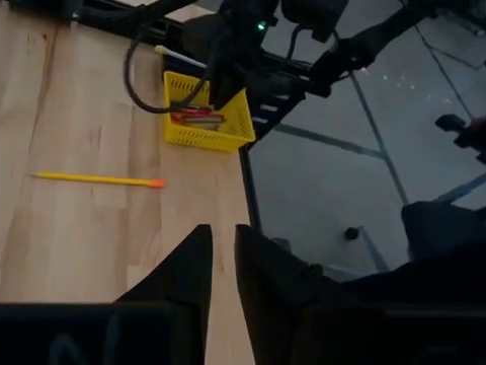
the yellow pencil at (46, 175) horizontal side vs hand - left
the yellow pencil at (46, 175) distance along gripper axis - 0.309 meters
